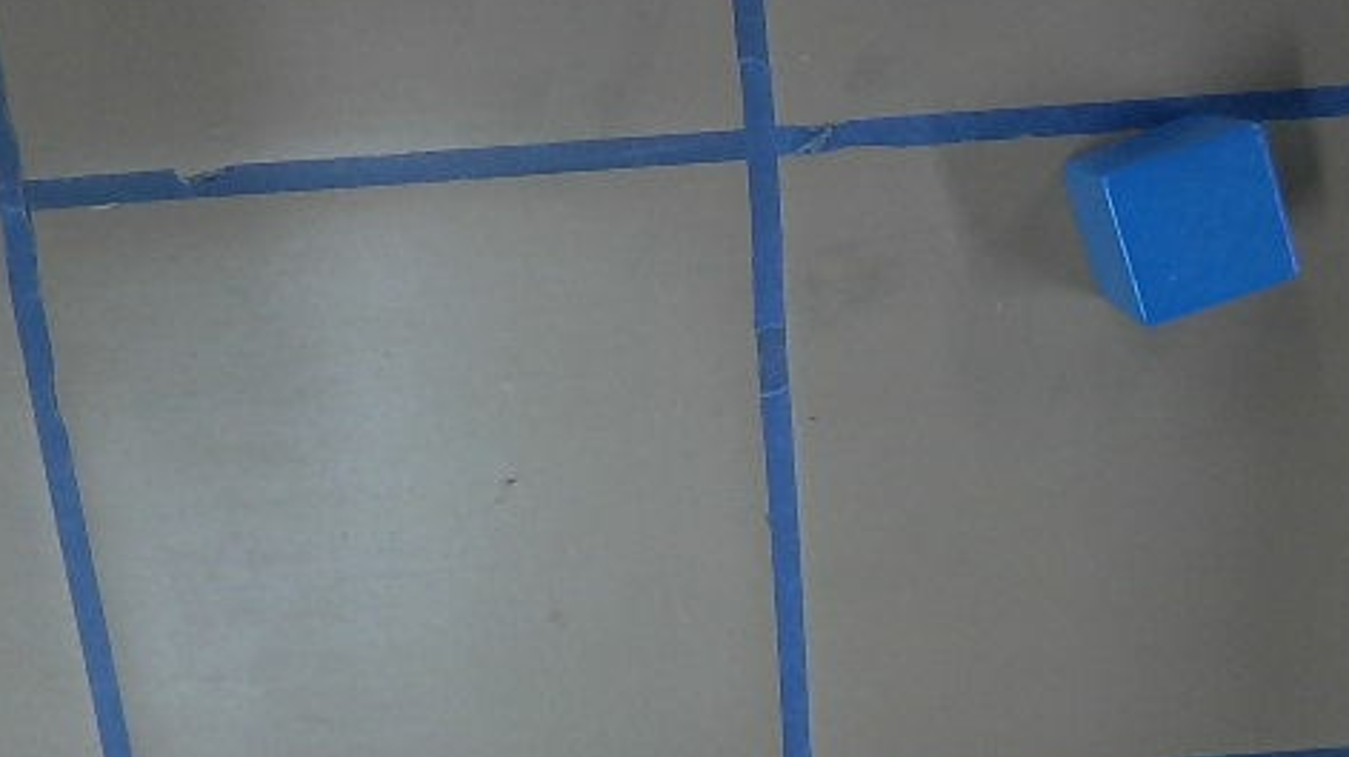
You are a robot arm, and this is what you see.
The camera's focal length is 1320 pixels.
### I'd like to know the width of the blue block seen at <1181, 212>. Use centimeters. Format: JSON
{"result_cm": 5.9}

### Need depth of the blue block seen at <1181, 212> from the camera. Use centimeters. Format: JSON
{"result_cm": 38.8}

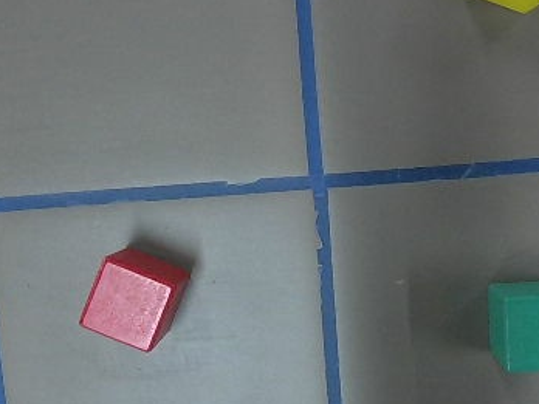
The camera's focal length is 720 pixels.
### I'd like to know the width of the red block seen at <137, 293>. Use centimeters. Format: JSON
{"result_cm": 5.4}

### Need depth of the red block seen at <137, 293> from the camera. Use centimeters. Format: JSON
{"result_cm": 45.7}

